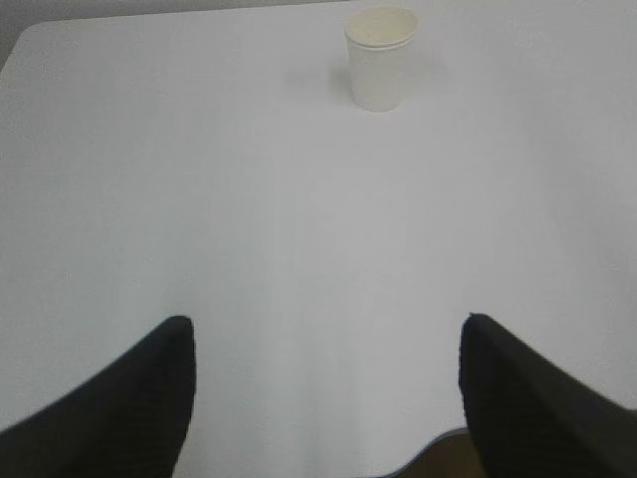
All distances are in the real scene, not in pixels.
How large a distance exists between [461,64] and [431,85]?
55 millimetres

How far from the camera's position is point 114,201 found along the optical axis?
0.464 m

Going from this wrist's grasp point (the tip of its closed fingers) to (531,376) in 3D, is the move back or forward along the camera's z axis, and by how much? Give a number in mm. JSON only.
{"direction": "back", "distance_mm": 33}

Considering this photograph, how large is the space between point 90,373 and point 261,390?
12.7 centimetres

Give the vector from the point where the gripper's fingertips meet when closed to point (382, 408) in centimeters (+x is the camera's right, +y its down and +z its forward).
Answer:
(4.1, 9.5, 21.6)

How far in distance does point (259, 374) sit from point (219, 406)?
0.034m

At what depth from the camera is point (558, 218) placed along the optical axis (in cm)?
43.0

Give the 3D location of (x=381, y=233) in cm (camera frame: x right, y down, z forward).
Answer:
(5.5, 0.9, 42.9)

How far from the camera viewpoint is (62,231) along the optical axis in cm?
44.4

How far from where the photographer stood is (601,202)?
43.9 cm

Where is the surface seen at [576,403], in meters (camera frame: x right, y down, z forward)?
(0.041, 0.029, 0.079)

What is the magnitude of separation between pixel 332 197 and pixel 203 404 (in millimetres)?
211

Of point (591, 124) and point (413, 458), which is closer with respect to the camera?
point (413, 458)

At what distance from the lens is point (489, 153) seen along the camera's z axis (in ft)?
1.591

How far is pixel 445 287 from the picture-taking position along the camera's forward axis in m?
0.392

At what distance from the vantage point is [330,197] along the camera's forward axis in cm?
45.7

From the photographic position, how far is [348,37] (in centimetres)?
47.7

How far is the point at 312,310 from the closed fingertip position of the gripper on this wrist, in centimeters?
26.7

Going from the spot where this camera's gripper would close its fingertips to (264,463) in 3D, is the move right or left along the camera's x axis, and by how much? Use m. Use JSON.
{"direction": "left", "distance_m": 0.037}

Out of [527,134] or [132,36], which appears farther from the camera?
[132,36]

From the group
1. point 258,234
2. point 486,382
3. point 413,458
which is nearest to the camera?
point 486,382

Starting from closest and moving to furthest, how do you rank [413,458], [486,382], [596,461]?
[596,461], [486,382], [413,458]

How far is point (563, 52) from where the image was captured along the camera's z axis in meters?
0.584

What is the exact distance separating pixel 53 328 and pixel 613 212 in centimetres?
47.6

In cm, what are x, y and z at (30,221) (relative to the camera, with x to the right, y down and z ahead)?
(-26.4, -0.1, 45.3)

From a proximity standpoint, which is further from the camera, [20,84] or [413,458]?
[20,84]

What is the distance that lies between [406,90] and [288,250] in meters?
0.251
